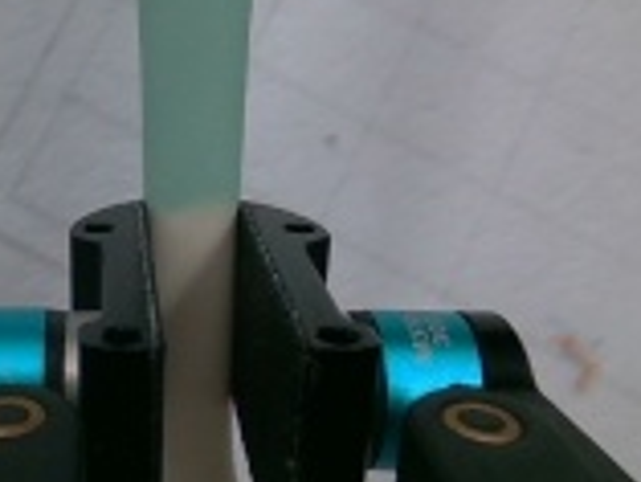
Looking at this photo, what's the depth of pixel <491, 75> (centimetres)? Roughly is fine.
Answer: Roughly 16 cm
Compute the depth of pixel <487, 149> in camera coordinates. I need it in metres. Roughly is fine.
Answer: Roughly 0.16 m
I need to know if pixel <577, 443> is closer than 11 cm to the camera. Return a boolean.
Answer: True
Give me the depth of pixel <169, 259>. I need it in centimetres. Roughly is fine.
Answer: Roughly 10 cm
